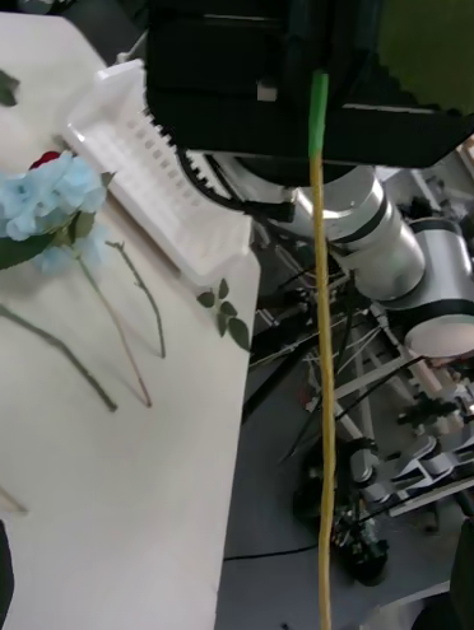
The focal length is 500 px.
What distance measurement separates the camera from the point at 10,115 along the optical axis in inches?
26.71

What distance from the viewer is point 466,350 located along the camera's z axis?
492mm

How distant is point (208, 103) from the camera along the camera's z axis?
0.563ft

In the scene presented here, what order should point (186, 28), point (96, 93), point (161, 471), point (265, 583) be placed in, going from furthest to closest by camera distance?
point (265, 583)
point (96, 93)
point (161, 471)
point (186, 28)

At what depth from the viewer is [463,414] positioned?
230.9cm

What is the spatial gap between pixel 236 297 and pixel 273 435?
5.486 feet

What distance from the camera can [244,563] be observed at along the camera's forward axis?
73.26 inches

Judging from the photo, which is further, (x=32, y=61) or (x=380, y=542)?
(x=380, y=542)

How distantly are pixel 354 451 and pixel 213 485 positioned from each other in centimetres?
216.4

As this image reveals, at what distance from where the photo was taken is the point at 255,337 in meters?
1.232

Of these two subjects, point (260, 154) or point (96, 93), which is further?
point (96, 93)

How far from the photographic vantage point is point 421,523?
3.642 metres

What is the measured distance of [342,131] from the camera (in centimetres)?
17.2

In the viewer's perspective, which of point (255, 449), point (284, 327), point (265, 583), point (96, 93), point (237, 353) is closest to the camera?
point (96, 93)

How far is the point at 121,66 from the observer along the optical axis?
820 millimetres

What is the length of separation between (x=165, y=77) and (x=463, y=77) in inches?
4.01

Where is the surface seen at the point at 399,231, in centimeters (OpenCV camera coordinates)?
(14.2, -7.4, 43.3)

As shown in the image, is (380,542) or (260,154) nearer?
(260,154)

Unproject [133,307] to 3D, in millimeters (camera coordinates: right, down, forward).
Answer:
(-143, -11, 692)

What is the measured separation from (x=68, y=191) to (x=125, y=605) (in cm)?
39.2

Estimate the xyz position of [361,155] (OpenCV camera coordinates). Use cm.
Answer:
(4.4, -5.7, 17.5)

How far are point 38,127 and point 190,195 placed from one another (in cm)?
36.7

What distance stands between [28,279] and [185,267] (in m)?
0.323
